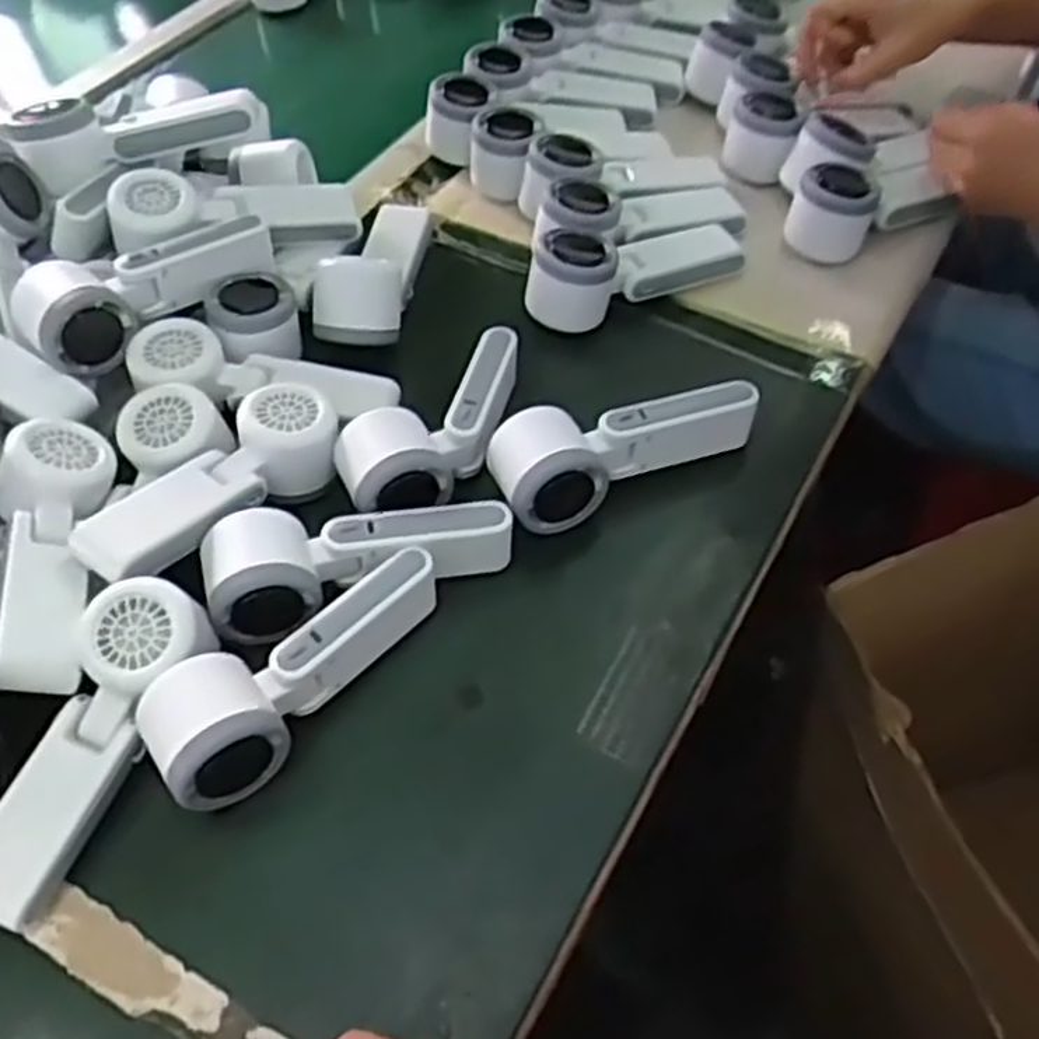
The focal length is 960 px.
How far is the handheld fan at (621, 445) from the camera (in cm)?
58.1
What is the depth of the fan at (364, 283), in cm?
68.0
